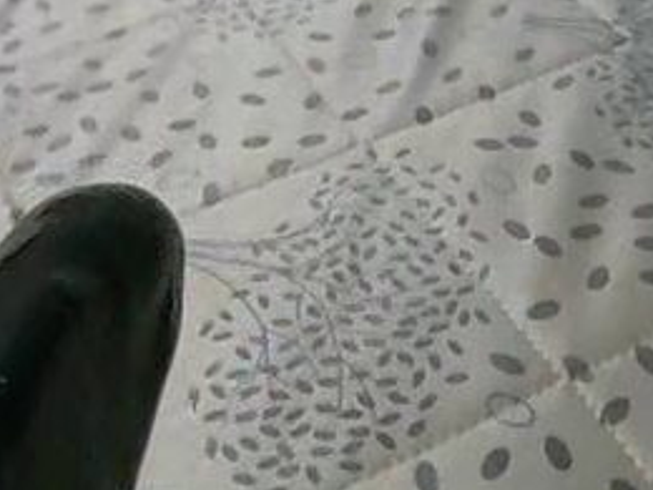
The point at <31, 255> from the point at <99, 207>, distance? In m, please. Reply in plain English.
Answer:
Just about 0.012m.
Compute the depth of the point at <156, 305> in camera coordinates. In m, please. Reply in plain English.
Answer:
The camera is 0.097m from the point at <156, 305>.
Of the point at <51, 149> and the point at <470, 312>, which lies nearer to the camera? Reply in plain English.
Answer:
The point at <470, 312>, I think.
